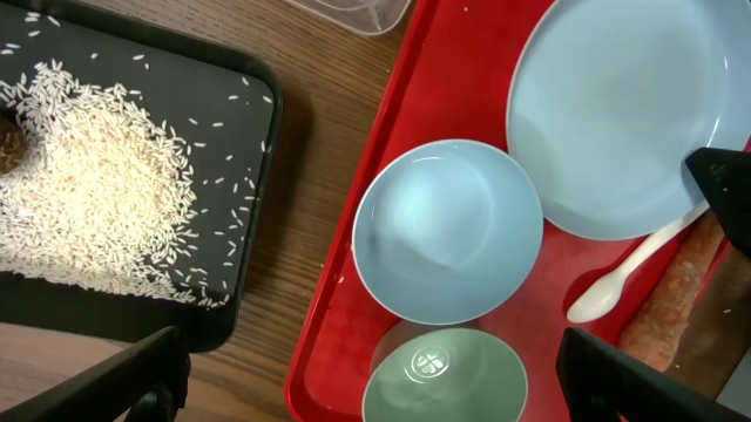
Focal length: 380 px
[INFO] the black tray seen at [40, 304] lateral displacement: Left 21.5cm
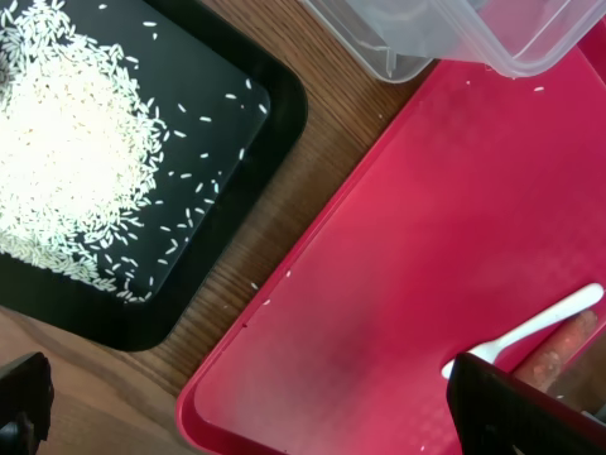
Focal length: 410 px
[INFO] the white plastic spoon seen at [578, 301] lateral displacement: Right 28.7cm
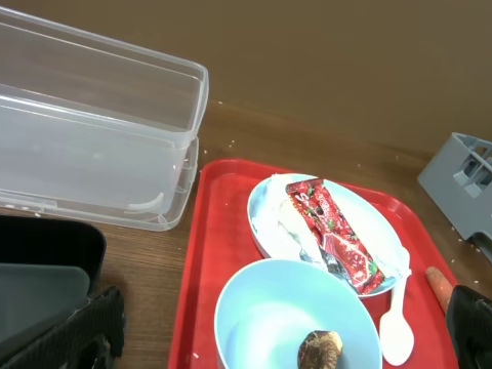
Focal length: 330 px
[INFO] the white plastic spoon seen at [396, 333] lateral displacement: Right 9.7cm
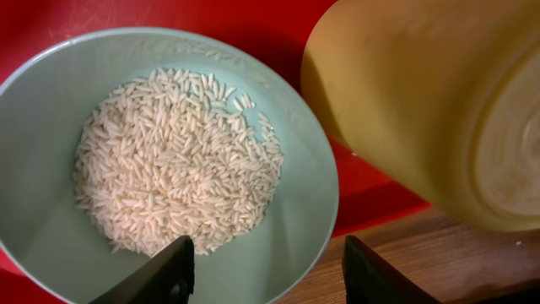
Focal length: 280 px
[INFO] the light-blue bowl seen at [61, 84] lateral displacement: Left 6.6cm
